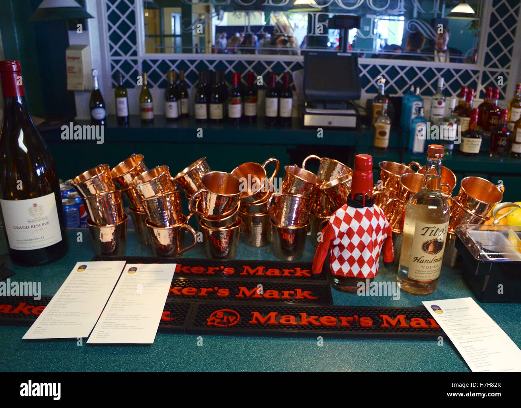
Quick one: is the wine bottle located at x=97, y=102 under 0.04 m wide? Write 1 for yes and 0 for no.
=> 0
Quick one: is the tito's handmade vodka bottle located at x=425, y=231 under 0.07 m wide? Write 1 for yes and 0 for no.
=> 0
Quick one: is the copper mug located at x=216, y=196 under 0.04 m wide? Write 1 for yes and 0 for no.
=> 0
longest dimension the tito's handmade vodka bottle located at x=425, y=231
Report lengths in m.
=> Somewhere around 0.33 m.
